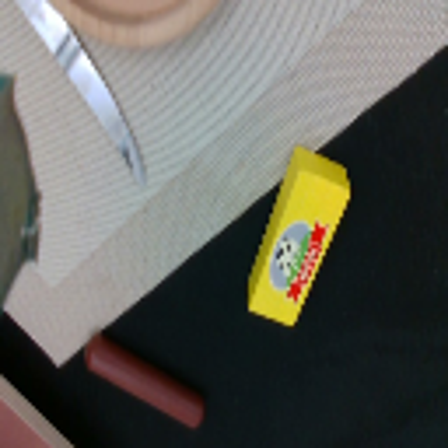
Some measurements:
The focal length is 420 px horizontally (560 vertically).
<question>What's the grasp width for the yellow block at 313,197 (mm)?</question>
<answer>Probably around 37 mm.</answer>
